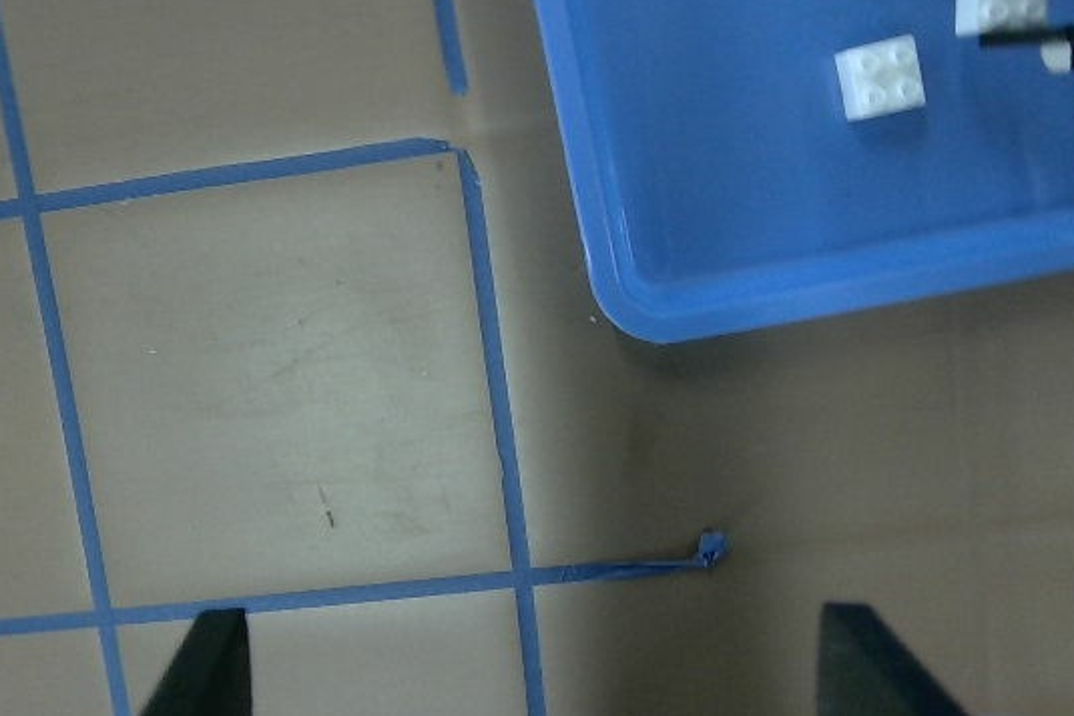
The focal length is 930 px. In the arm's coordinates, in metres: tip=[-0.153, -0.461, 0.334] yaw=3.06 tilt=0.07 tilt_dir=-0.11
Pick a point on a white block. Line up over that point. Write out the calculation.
White block: at (878, 73)
Spot straight below the gripper: (536, 322)
Error right in the picture ≈ 0.166 m
Error up in the picture ≈ 0.126 m
Picture right, in the arm's axes = (cos(yaw), sin(yaw)) = (cos(3.06), sin(3.06)) = (-0.997, 0.082)
Picture up, in the arm's axes = (-sin(yaw), cos(yaw)) = (-0.082, -0.997)
Move = error right × picture right + error up × picture up = 0.166 × (-0.997, 0.082) + 0.126 × (-0.082, -0.997) = (-0.176, -0.112) m
Goal = tip + move = (-0.153, -0.461) + (-0.176, -0.112) = (-0.329, -0.573) m
Length of the move = √((-0.176)² + (-0.112)²) = 0.209 m
Lined up before the move (within 0.02 m)? 0.209 ≥ 0.02, so no
